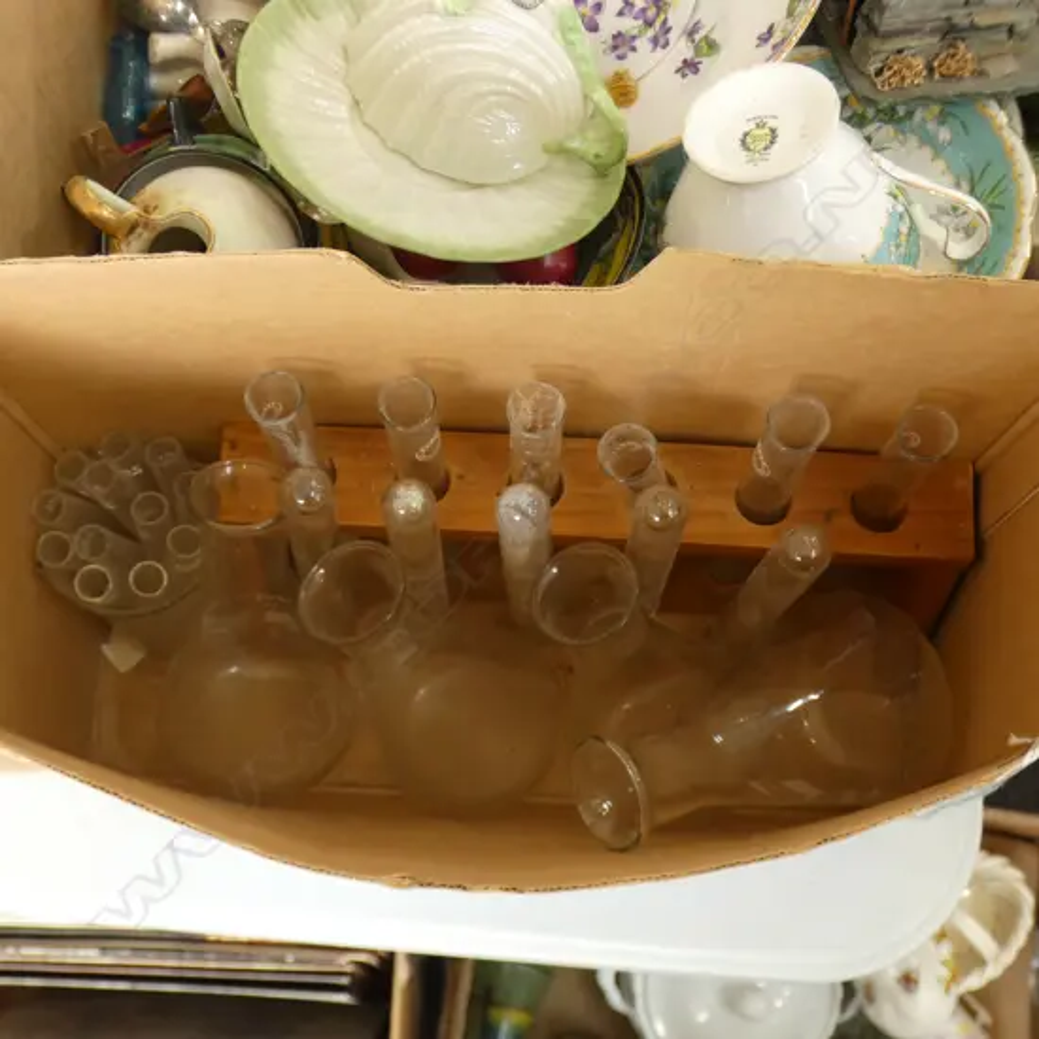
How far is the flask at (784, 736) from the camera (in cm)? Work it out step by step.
Endpoints: (572, 758), (949, 691)
Actual size ≈ 14.0 cm
Size in the image = √((949 - 572)² + (758 - 691)²) = 383 px
Focal length ≈ 1600 px
Depth = focal length · actual size / size in the image = 1600 · 14.0 / 383 = 58.5 cm
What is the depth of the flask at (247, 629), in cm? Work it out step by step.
Endpoints: (260, 460), (260, 802)
Actual size ≈ 12.0 cm
Size in the image = 802 - 460 = 342 px
Depth = focal length · actual size / size in the image = 1600 · 12.0 / 342 = 56.1 cm
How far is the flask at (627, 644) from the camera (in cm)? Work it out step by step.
Endpoints: (587, 542), (639, 734)
Actual size ≈ 7.1 cm
Size in the image = √((639 - 587)² + (734 - 542)²) = 199 px
Depth = focal length · actual size / size in the image = 1600 · 7.1 / 199 = 57.1 cm
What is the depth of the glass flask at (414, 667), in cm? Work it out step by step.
Endpoints: (357, 540), (512, 801)
Actual size ≈ 10.5 cm
Size in the image = √((512 - 357)² + (801 - 540)²) = 304 px
Depth = focal length · actual size / size in the image = 1600 · 10.5 / 304 = 55.3 cm
